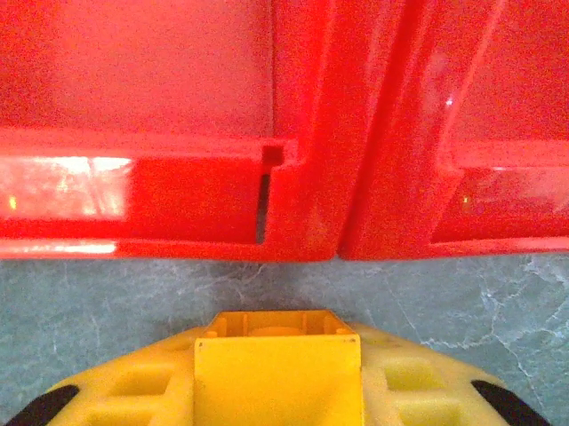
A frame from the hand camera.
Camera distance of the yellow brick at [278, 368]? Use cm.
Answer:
Approximately 6.6 cm.
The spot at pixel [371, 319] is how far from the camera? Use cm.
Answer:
It's roughly 10.1 cm from the lens.
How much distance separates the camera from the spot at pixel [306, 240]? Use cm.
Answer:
I'd estimate 6.5 cm.
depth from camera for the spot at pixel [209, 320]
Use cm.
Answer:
About 9.7 cm from the camera.
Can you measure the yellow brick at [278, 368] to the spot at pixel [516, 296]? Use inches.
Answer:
Just about 3.3 in.
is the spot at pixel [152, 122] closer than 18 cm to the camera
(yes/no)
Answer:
Yes.
